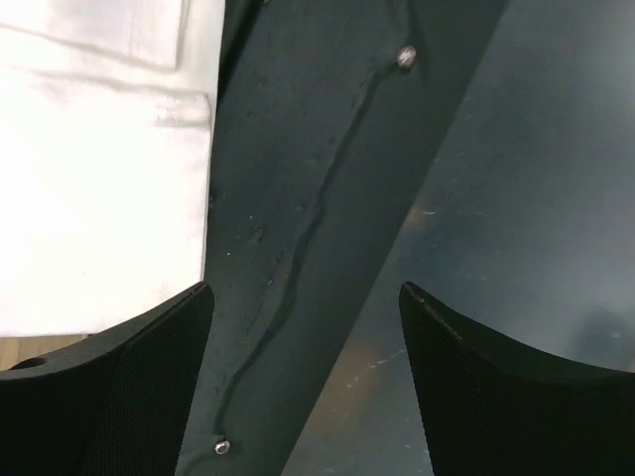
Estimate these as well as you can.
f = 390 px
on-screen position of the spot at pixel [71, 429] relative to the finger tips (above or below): below
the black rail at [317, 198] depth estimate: 8.3 inches
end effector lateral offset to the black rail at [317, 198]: right: 0.2 inches
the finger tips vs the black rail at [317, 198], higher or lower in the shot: lower
